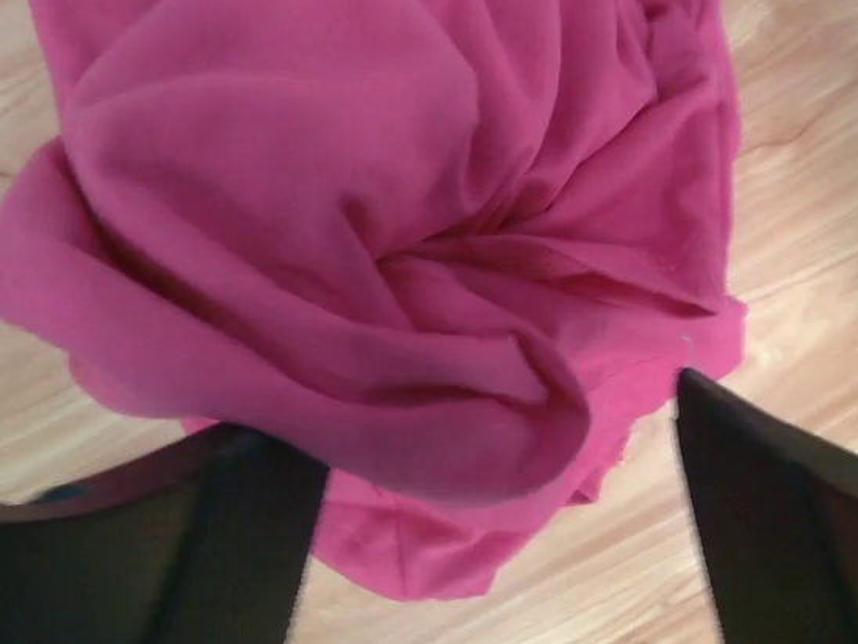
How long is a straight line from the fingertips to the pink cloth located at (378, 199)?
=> 58 mm
